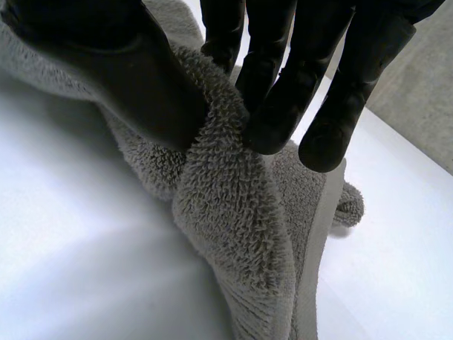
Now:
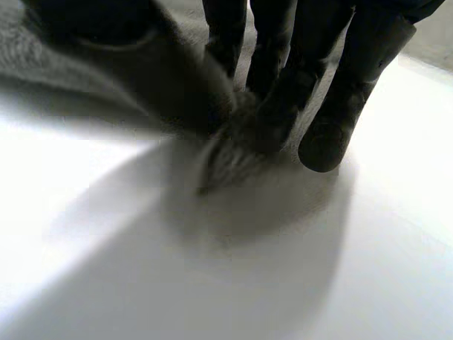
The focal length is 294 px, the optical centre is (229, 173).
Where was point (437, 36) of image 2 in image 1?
out of view
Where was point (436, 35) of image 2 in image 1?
out of view
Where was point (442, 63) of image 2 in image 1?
out of view
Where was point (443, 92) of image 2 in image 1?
out of view
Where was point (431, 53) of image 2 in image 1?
out of view
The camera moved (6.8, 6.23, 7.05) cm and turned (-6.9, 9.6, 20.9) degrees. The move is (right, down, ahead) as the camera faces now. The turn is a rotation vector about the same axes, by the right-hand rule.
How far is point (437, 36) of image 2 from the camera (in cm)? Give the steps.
Same point in image 1: out of view, so can't triangulate
Depth by eye ≈ 51.7 cm
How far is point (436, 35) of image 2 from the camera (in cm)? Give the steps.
Same point in image 1: out of view, so can't triangulate
Depth by eye ≈ 51.7 cm
